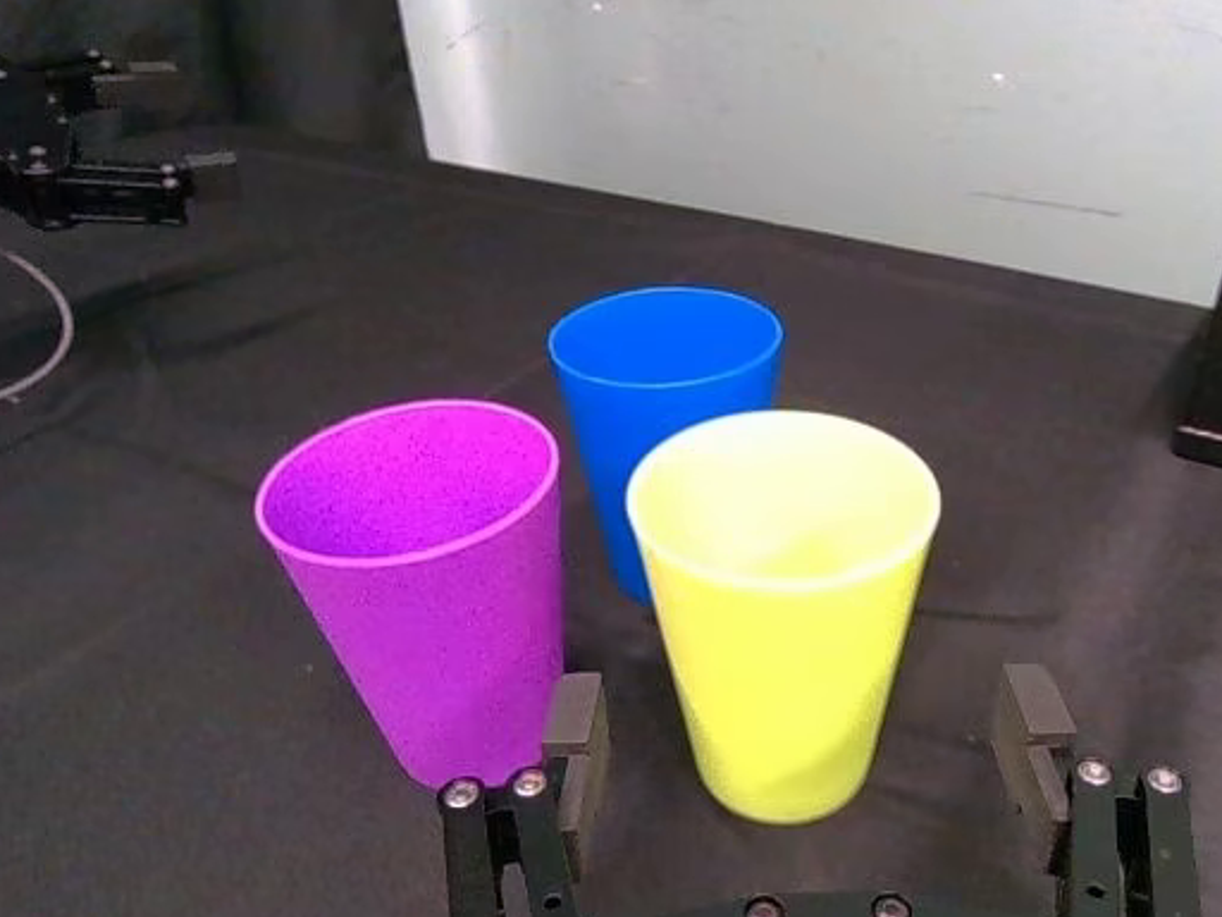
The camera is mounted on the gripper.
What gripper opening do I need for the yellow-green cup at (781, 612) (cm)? 5.3 centimetres
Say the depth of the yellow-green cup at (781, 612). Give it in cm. 16.7 centimetres
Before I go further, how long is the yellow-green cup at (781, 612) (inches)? 3.6 inches
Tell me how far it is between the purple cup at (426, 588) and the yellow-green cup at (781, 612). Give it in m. 0.070 metres
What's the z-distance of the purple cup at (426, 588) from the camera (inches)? 7.2 inches
